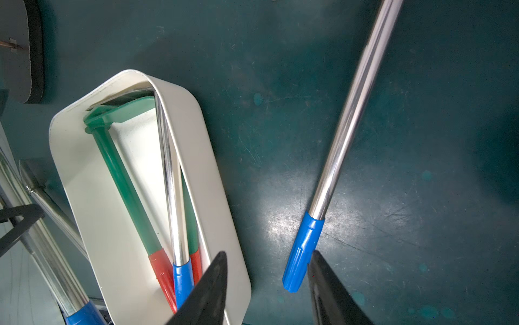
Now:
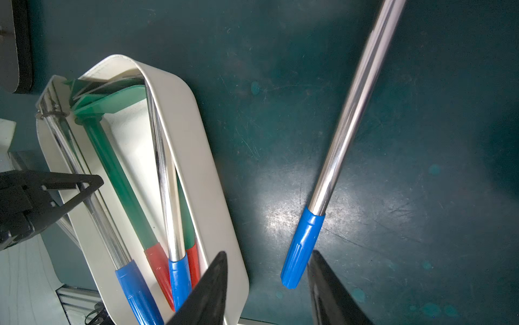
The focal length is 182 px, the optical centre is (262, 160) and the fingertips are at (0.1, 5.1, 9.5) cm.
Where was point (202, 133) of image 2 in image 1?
[207, 141]
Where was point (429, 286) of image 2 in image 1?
[426, 288]
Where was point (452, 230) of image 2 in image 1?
[446, 233]
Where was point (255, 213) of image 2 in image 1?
[257, 218]
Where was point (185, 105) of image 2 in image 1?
[192, 115]
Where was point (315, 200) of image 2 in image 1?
[315, 204]
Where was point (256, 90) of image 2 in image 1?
[258, 101]
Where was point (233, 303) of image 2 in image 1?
[234, 307]
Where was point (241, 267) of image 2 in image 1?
[244, 272]
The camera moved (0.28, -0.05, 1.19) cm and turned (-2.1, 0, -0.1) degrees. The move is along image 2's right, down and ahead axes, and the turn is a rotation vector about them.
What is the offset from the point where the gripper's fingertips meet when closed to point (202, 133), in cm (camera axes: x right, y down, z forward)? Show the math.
In image 1: (207, 141)
Lens distortion: small
Corrected for the turn = (207, 141) rotated by (2.1, 0, 0.1) degrees = (207, 134)
Parallax in x = 207 − 202 = 5 px, too small to triangulate
Depth by eye ≈ 24.9 cm
Right of the camera ≈ -8.1 cm
Down from the camera ≈ -3.4 cm
From the fingertips = (right, down, depth) − fingertips = (-8.1, -3.4, 24.9) − (0.1, 5.1, 9.5) = (-8.2, -8.5, 15.4) cm
Between the fingers? no
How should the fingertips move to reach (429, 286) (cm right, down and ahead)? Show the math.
In image 1: (426, 288)
Lens distortion: small
Corrected for the turn = (426, 288) rotated by (2.1, 0, 0.1) degrees = (422, 279)
Parallax in x = 422 − 429 = -7 px, too small to triangulate
Depth by eye ≈ 20.4 cm
Right of the camera ≈ 18.8 cm
Down from the camera ≈ 13.2 cm
From the fingertips = (right, down, depth) − fingertips = (18.8, 13.2, 20.4) − (0.1, 5.1, 9.5) = (18.7, 8.1, 10.9) cm
Between the fingers? no
